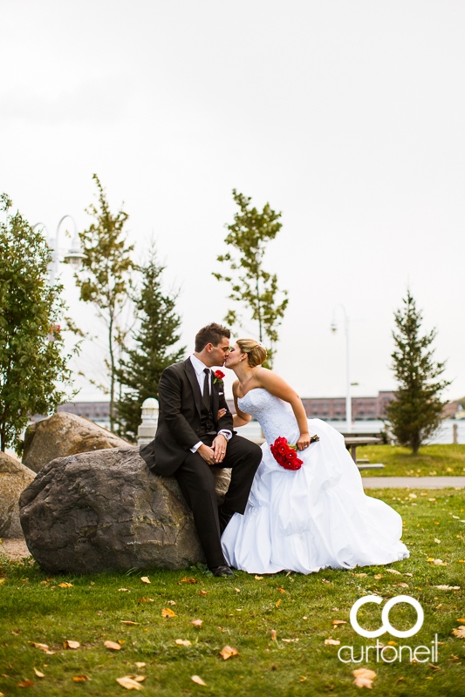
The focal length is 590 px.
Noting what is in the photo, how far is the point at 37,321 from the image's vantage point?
9203 millimetres

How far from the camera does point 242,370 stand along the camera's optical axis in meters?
6.13

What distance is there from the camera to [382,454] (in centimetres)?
2039

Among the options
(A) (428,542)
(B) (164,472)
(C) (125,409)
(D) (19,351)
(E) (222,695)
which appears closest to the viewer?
(E) (222,695)

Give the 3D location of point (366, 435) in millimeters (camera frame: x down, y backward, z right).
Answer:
(2227, -15031, 3447)

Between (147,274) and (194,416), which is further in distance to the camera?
(147,274)

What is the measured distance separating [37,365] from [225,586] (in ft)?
18.4

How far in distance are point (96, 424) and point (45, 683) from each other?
7.58 meters

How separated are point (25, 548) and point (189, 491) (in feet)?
9.03

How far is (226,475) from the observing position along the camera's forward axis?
19.8 ft

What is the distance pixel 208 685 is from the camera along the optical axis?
3.03m

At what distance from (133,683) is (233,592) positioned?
179 cm

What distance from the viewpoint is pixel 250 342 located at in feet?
20.0

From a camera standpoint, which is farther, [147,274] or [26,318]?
[147,274]

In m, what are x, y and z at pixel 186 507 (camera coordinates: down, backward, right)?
(1.48, -5.46, -0.43)

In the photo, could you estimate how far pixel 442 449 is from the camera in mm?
21406

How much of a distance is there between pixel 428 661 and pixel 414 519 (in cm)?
518

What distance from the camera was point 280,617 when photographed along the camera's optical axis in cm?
404

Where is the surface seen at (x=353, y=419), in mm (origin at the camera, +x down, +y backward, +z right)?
(5783, -47656, 9864)

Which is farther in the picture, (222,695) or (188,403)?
(188,403)

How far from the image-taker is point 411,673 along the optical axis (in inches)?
126

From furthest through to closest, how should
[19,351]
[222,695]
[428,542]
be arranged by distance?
[19,351] > [428,542] > [222,695]

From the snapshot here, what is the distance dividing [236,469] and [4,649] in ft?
9.00
